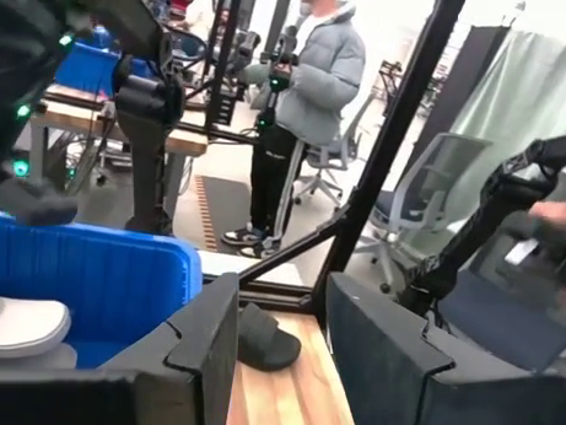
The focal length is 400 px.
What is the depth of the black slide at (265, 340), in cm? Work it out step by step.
Physical size ≈ 8.6 cm
Edges: (249, 365), (277, 324)
Size in the image = √((277 - 249)² + (365 - 324)²) = 50 px
Distance = focal length · physical size / size in the image = 400 · 8.6 / 50 = 68.8 cm
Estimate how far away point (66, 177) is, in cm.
233.9
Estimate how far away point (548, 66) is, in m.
2.446
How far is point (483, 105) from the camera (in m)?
2.765
